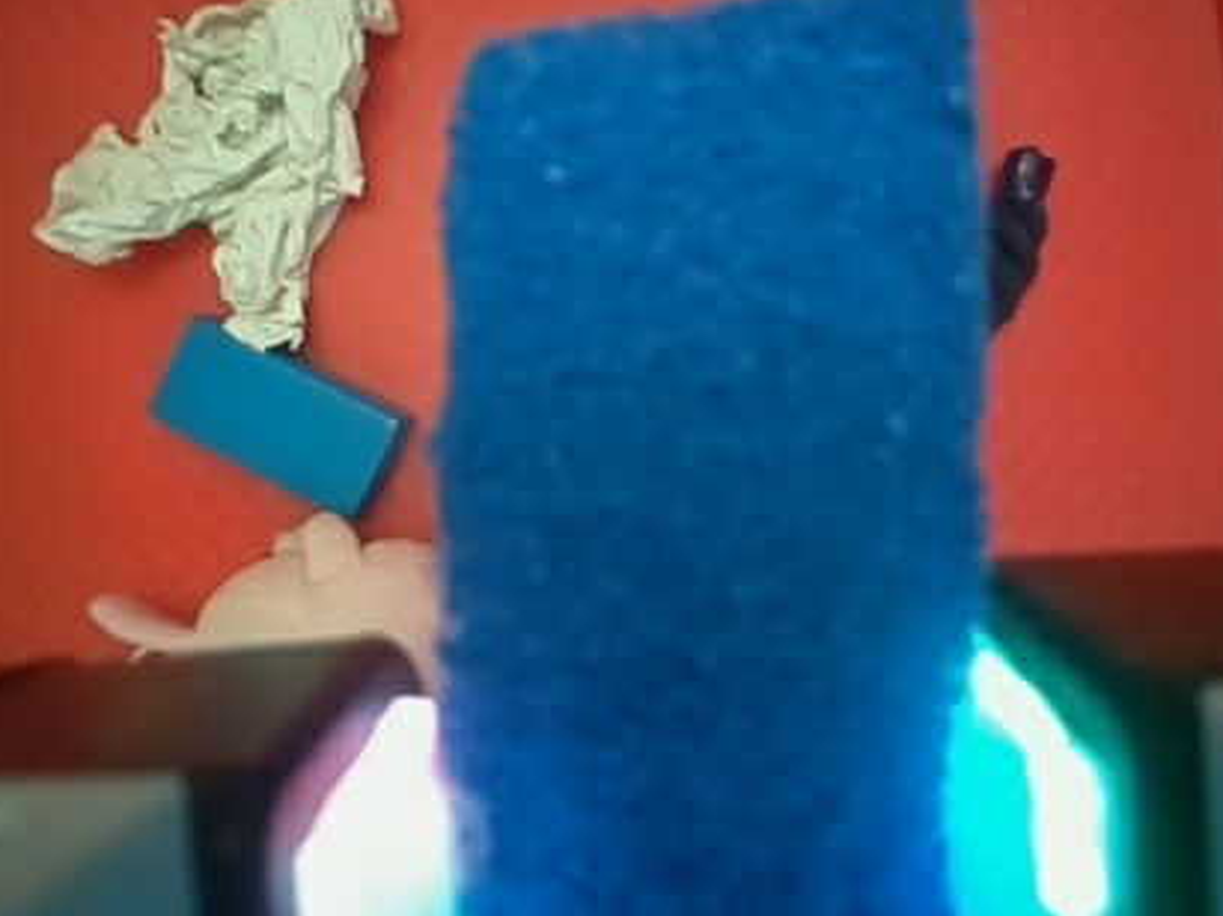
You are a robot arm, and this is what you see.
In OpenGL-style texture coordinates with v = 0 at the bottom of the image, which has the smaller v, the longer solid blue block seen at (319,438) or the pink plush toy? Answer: the pink plush toy
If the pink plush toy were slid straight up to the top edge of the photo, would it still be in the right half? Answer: no
